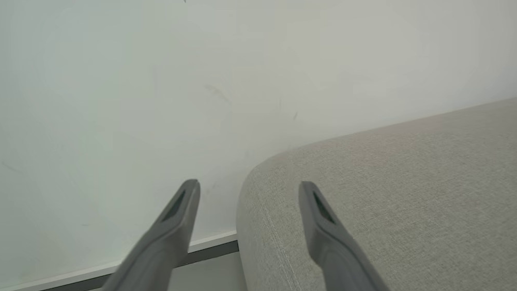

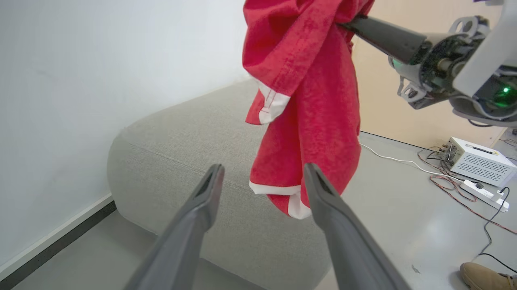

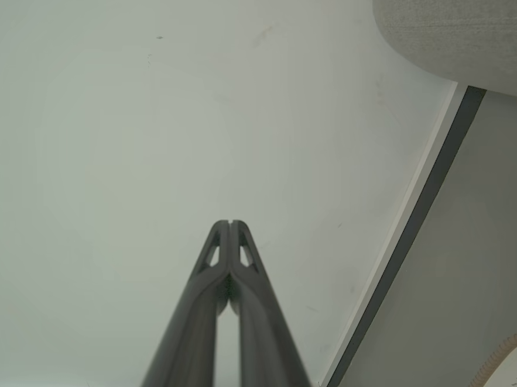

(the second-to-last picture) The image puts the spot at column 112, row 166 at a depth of 446 mm.
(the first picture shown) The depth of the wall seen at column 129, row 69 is 459 mm.
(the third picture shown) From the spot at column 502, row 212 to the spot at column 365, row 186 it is 234 mm.
